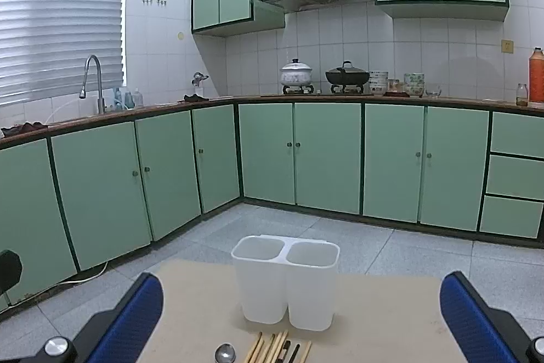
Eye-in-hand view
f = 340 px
Question: How wide should I open the fingers to get around the white two-compartment utensil holder near (280, 273)?
Answer: About 14.3 centimetres

Question: How far away does the white two-compartment utensil holder near (280, 273) sit from the point where this was shot?
Answer: About 45.4 centimetres

Question: What's the distance to the metal spoon near (225, 355) from the camera position?
Answer: About 41.6 centimetres

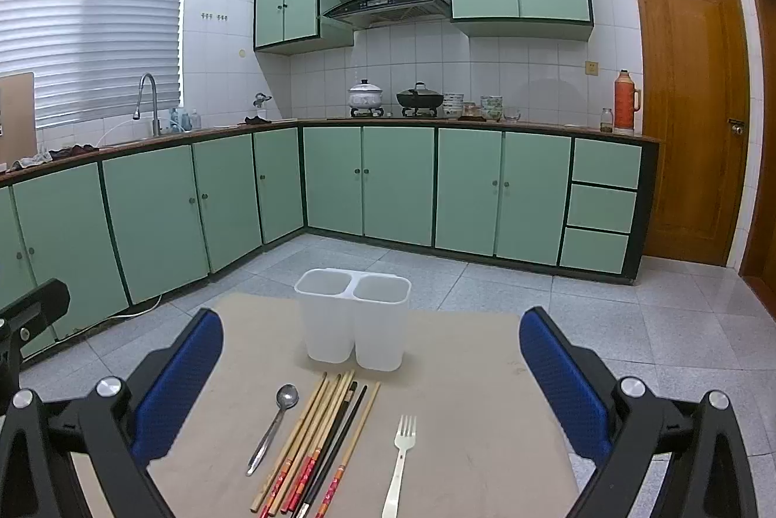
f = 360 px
Question: How far away does the metal spoon near (287, 396) sit from the point where this was shot?
Answer: About 41.7 centimetres

Question: What's the distance to the fork near (404, 440) from the camera position?
Answer: About 34.9 centimetres

